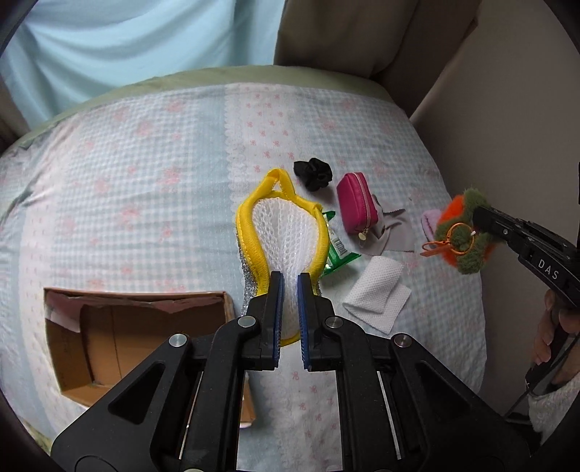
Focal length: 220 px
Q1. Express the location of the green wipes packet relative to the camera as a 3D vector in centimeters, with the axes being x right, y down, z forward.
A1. (7.4, 4.9, 32.6)

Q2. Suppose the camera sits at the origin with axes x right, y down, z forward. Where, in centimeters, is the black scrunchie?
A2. (4.3, -8.8, 37.9)

